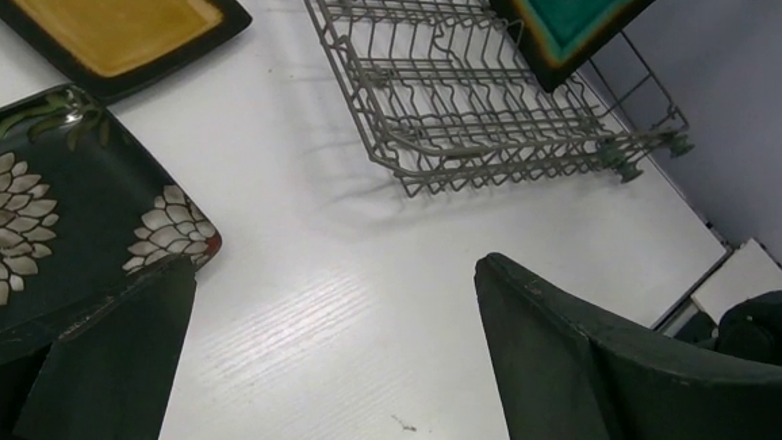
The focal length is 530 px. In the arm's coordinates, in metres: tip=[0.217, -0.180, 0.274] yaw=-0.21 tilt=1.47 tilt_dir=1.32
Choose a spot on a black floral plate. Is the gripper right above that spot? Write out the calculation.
Black floral plate: pixel (15, 210)
Spot straight below the gripper: (211, 427)
Gap right in the image ≈ -0.161 m
Gap up in the image ≈ 0.134 m
Image right, in the arm's axes = (cos(yaw), sin(yaw)) = (cos(-0.21), sin(-0.21)) = (0.978, -0.208)
Image up, in the arm's axes = (-sin(yaw), cos(yaw)) = (0.208, 0.978)
Move = gap right × image right + gap up × image up = -0.161 × (0.978, -0.208) + 0.134 × (0.208, 0.978) = (-0.130, 0.165) m
Target = tip + move = (0.217, -0.180) + (-0.130, 0.165) = (0.087, -0.015) m
Length of the move = √((-0.130)² + 0.165²) = 0.210 m
Lined up (within 0.02 m)? 0.210 ≥ 0.02, so no
